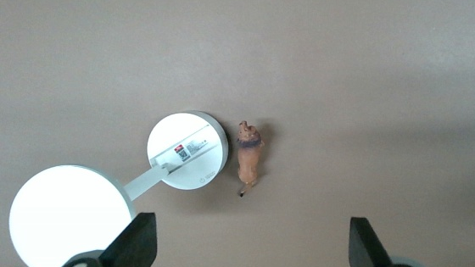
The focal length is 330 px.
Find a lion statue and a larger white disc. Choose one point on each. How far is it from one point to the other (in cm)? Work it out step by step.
Lion statue: at (249, 163), depth ≈ 46.6 cm
Larger white disc: at (66, 219), depth ≈ 31.4 cm
Gap in the image plane ≈ 16.9 cm
Depth gap = 46.6 - 31.4 = 15.2 cm
Total distance = sqrt(gap in the image plane^2 + depth gap^2) = sqrt(16.9^2 + 15.2^2) = 22.7 cm
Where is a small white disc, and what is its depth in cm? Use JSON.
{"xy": [187, 150], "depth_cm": 50.3}
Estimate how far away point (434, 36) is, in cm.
47.2
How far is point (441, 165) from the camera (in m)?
0.490
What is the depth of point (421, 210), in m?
0.500
